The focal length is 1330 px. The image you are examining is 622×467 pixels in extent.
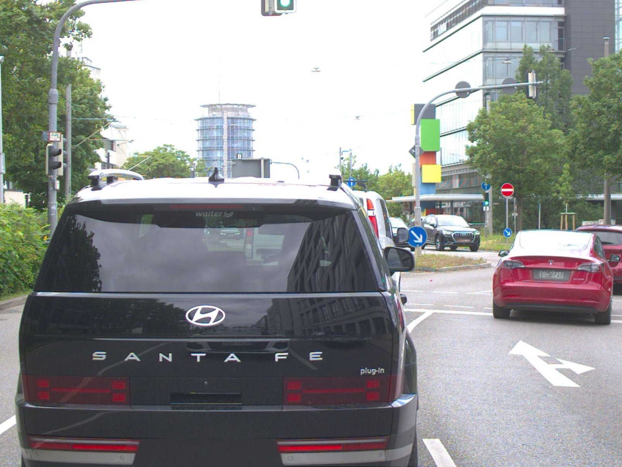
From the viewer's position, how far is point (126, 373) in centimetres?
547

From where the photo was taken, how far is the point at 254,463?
5461mm

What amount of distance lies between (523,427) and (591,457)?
1.26 meters

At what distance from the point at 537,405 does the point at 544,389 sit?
39.1 inches

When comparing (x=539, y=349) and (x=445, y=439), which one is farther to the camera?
(x=539, y=349)

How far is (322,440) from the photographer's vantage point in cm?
539

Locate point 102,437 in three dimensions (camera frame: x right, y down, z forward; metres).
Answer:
(-0.89, 0.87, 5.69)

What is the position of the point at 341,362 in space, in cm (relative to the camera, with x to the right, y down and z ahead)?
(12, 52, 543)

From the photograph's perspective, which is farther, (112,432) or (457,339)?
(457,339)

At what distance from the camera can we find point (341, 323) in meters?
5.45

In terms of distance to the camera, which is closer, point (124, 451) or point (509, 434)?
point (124, 451)

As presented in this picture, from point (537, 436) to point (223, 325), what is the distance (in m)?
4.81

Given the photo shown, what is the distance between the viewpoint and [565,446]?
907cm

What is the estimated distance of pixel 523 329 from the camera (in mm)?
19432

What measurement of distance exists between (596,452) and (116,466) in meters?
4.32

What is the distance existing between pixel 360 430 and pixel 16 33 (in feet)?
139

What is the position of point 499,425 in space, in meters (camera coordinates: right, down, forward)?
(1.40, 1.41, 9.88)

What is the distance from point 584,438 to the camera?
30.8 ft

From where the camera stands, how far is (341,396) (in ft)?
17.8

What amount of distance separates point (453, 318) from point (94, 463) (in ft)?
50.7

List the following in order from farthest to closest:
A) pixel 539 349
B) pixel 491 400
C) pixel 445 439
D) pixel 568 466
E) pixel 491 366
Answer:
1. pixel 539 349
2. pixel 491 366
3. pixel 491 400
4. pixel 445 439
5. pixel 568 466

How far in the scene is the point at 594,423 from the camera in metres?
9.96

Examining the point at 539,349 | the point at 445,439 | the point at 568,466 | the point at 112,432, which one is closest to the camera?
the point at 112,432
